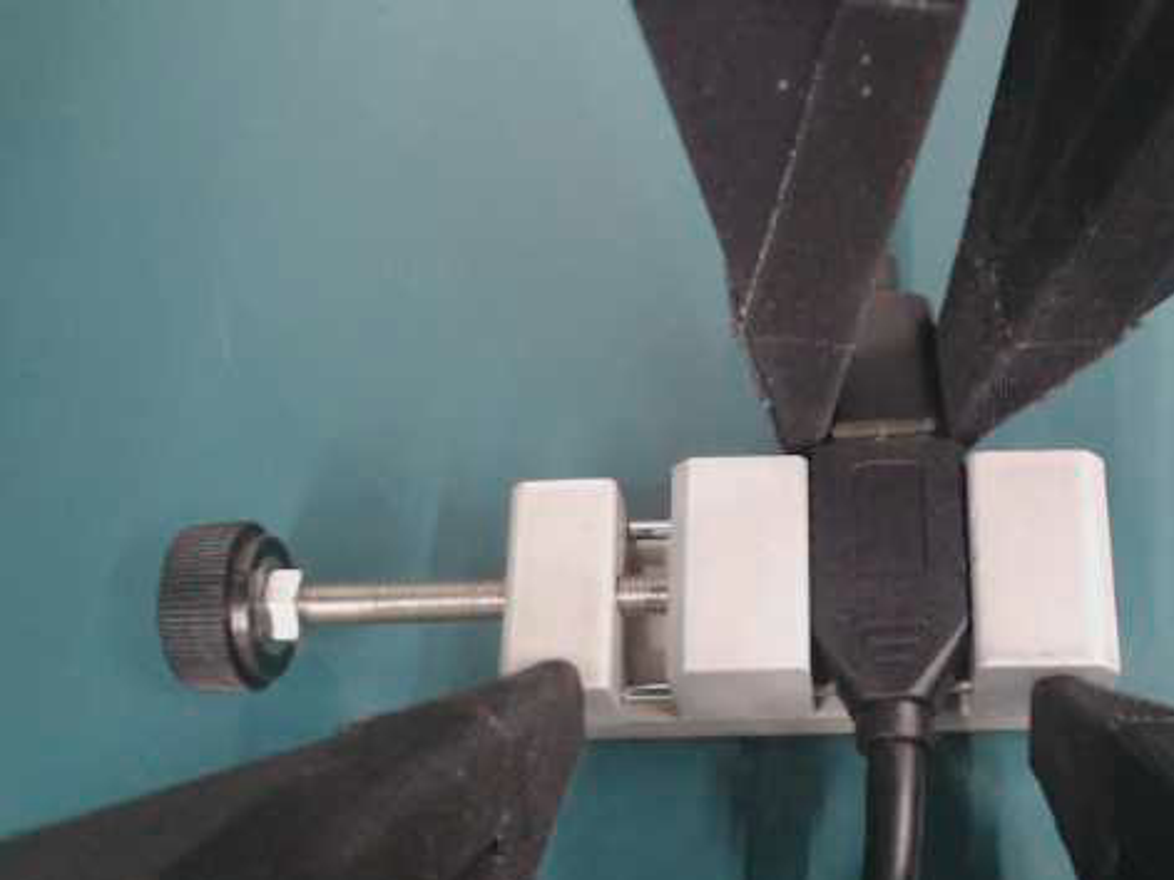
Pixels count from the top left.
Question: Work out how long the white block at (737, 548) is. [metres]
Answer: Somewhere around 0.028 metres.

Question: Judging by the image, how wide do you think the white block at (737, 548) is? [metres]
Answer: Approximately 0.014 metres.

Question: how far between the black knob at (217, 647) and the white block at (737, 548)
[metres]
Answer: The distance is about 0.057 metres.

